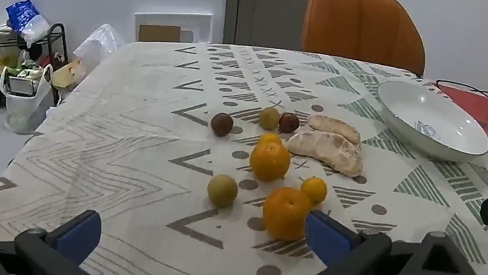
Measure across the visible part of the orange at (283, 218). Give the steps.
True size ≈ 4.1 cm
Edge pixels: (278, 239), (291, 188)
Size in the image = √((291 − 278)² + (239 − 188)²) = 53 px
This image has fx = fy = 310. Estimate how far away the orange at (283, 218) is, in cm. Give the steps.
Distance = focal length × true size / size in the image = 310 × 4.1 / 53 = 24.0 cm
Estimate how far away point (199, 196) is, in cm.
27.0
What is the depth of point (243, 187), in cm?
28.6
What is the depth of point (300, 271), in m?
0.21
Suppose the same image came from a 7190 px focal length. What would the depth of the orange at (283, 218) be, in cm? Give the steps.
Distance = focal length × true size / size in the image = 7190 × 4.1 / 53 = 556.2 cm
